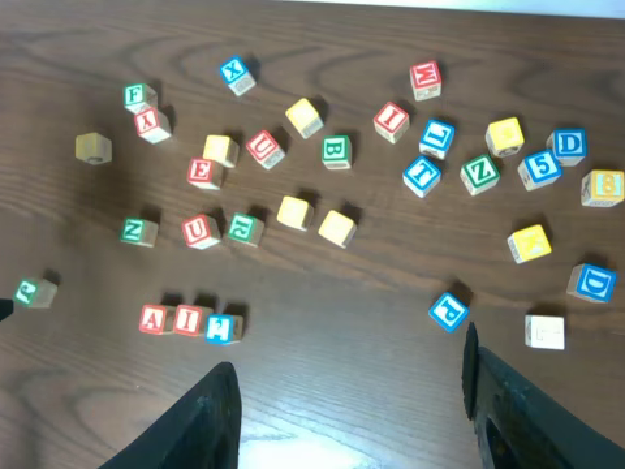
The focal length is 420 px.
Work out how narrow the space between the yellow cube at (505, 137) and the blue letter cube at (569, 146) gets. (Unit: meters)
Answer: 0.025 m
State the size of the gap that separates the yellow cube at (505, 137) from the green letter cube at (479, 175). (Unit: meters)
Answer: 0.011 m
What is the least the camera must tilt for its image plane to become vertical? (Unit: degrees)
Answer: 73 degrees
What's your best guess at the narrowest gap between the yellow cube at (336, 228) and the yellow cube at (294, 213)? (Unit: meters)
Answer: 0.019 m
